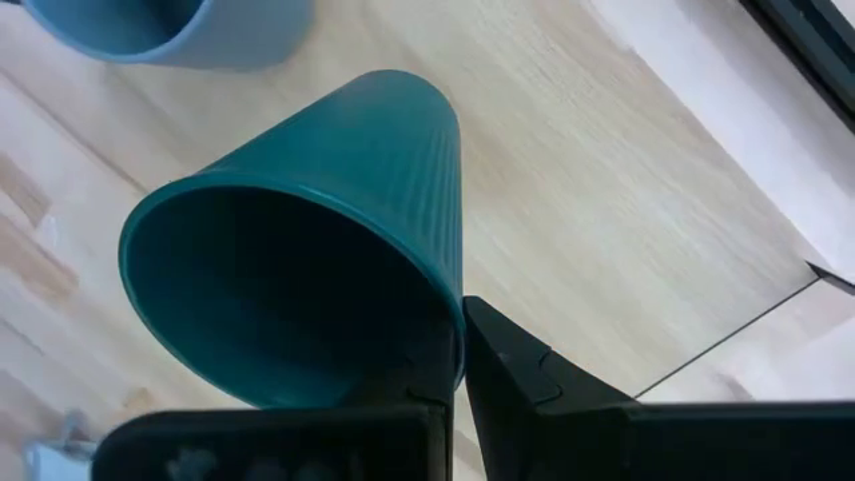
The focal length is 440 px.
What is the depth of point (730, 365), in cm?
24.6
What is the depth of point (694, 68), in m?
0.242
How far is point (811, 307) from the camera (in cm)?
23.6
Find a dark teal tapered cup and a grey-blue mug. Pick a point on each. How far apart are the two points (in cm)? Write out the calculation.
Dark teal tapered cup: at (289, 251), depth ≈ 15.7 cm
Grey-blue mug: at (201, 34), depth ≈ 15.5 cm
Gap across the image ≈ 8.4 cm
Depth gap = 15.7 - 15.5 = 0.2 cm
Straight-line distance = √(gap across the image² + depth gap²) = √(8.4² + 0.2²) = 8.4 cm
